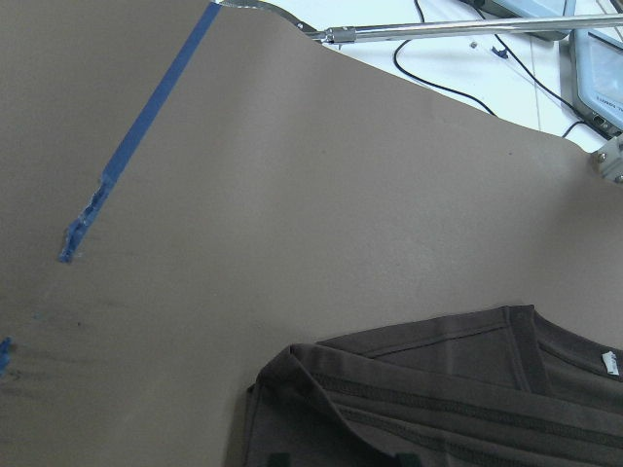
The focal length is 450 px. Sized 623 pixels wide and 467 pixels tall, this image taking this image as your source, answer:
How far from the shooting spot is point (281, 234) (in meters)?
0.287

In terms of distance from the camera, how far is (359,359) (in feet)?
0.848

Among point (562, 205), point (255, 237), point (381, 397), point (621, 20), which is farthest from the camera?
point (621, 20)

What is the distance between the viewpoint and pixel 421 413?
0.253 m

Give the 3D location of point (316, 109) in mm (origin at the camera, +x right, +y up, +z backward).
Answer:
(4, 98, -351)

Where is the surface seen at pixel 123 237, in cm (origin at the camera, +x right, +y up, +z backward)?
(-10.7, -0.1, -25.6)

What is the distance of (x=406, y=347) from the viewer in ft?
0.894

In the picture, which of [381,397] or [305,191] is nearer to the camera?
[381,397]

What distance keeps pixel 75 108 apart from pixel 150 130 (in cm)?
4.8

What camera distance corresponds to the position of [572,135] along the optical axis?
2.049 ft

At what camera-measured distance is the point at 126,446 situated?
0.208m

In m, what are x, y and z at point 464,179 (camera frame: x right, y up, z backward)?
(0.121, 0.045, -0.360)

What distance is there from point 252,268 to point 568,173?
0.997ft

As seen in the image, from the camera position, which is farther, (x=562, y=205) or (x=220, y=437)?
(x=562, y=205)

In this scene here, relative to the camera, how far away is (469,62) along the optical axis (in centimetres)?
64.1

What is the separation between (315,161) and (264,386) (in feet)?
0.530

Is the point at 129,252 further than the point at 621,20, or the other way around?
the point at 621,20

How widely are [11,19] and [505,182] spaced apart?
38.6cm

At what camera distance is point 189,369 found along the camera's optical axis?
0.232m

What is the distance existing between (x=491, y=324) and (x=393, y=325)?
0.233ft

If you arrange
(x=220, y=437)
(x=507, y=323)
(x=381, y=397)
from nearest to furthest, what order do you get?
(x=220, y=437) < (x=381, y=397) < (x=507, y=323)

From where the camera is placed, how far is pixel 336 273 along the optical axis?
284mm
